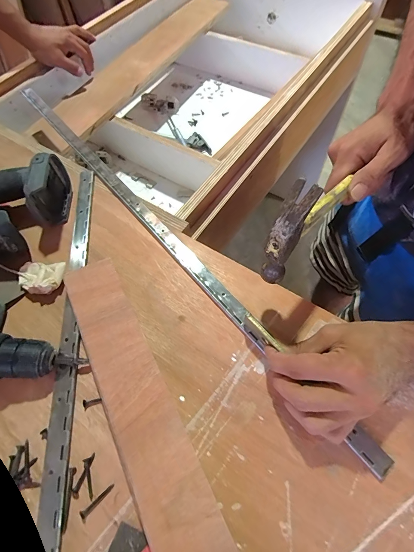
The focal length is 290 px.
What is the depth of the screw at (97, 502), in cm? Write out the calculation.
Endpoints: (113, 483), (82, 520)
Physical size ≈ 4.4 cm
Size in the image = √((113 - 82)² + (520 - 483)²) = 48 px
Distance = focal length × physical size / size in the image = 290 × 4.4 / 48 = 26.6 cm
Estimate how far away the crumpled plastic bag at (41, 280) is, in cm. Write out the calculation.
Endpoints: (18, 278), (63, 278)
Physical size ≈ 5.7 cm
Size in the image = 63 - 18 = 45 px
Distance = focal length × physical size / size in the image = 290 × 5.7 / 45 = 36.7 cm
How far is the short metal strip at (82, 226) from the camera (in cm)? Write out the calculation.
Endpoints: (87, 169), (77, 269)
Physical size ≈ 14.5 cm
Size in the image = √((87 - 77)² + (269 - 169)²) = 100 px
Distance = focal length × physical size / size in the image = 290 × 14.5 / 100 = 42.0 cm
